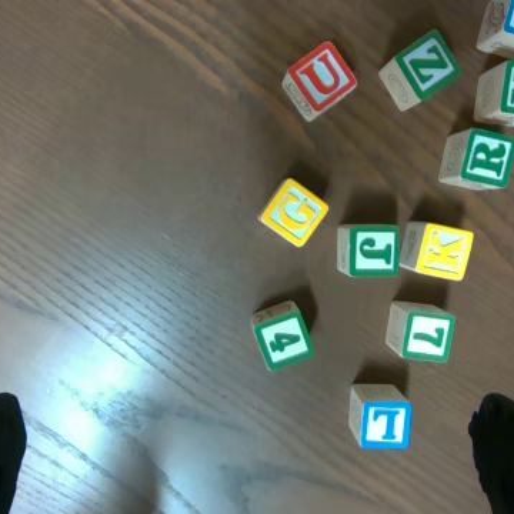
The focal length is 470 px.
Along the gripper's axis, how far is the yellow block located at (293,213) ahead of the jaws? Answer in a sentence.

The approach-axis offset between the TCP and the yellow block located at (293,213) is 18.1cm.

side-to-side offset of the yellow block located at (293,213) from fingertips
Answer in a sentence.

To line the gripper up with the yellow block located at (293,213), it needs to move 2.8cm to the right.

